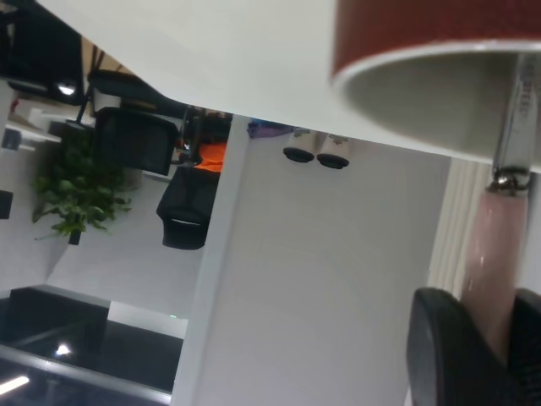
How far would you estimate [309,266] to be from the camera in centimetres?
157.8

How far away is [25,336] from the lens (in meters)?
5.81

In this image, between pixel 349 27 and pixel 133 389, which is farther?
pixel 133 389

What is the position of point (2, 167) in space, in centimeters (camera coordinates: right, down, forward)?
(-236.7, -36.0, 453.5)

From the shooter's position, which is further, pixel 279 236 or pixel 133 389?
pixel 133 389

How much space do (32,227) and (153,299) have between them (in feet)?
4.60

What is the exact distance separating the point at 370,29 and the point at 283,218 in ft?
5.03

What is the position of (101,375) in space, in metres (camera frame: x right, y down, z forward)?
(-1.846, 1.769, 5.540)

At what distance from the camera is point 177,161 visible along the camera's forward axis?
11.286ft

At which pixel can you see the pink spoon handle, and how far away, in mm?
[499, 255], 109 mm

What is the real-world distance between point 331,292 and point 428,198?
39.9cm

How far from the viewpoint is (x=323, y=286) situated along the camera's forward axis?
1.56 m

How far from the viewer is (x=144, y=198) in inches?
218.91

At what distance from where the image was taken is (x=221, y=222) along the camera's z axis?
5.416 feet

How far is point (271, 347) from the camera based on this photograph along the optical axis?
1577 millimetres

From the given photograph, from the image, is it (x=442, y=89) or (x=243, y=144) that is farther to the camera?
(x=243, y=144)

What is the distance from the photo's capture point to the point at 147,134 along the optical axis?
3027mm

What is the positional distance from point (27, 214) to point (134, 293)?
1315mm
